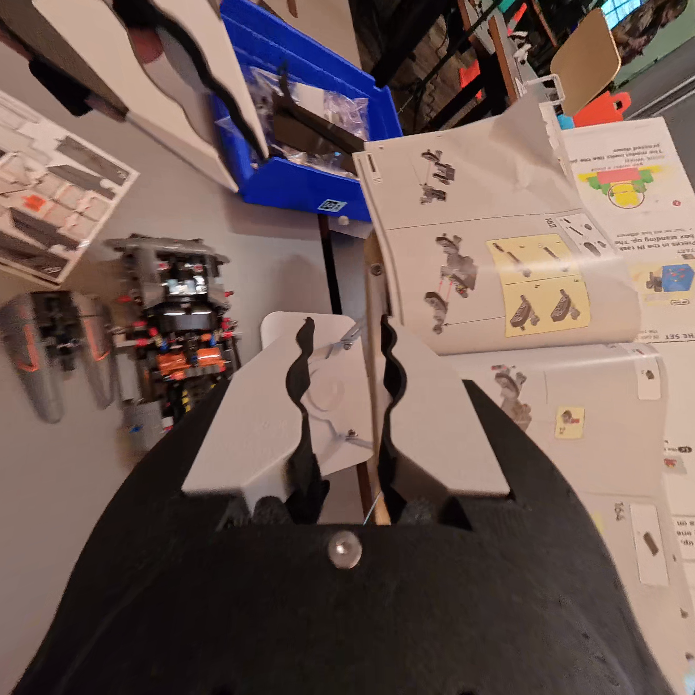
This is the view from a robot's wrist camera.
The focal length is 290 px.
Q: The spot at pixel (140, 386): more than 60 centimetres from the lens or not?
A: no
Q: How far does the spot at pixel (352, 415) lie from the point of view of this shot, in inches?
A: approximately 17.2 inches
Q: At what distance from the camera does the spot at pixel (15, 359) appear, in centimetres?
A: approximately 24.2 centimetres
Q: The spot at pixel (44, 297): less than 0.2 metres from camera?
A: no
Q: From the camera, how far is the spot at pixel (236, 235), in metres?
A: approximately 0.390 metres
